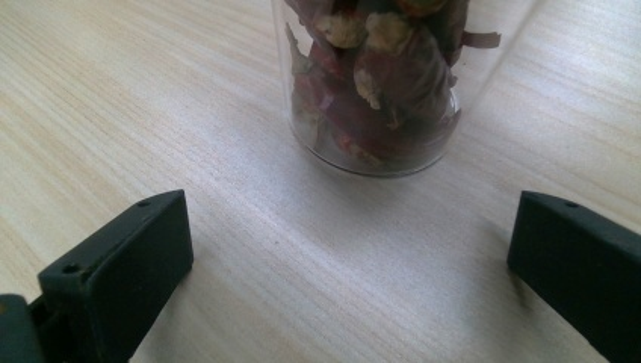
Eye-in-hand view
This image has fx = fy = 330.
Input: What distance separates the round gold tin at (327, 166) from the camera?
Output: This image doesn't seem to have a round gold tin in it.
Input: how far the jar at (378, 83) from pixel (272, 138)
Output: 2.0 inches
Input: Give the depth of pixel (499, 142) relative to the camera.
Output: 4.6 inches
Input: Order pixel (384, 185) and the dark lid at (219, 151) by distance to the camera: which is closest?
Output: This photo doesn't show any dark lid.
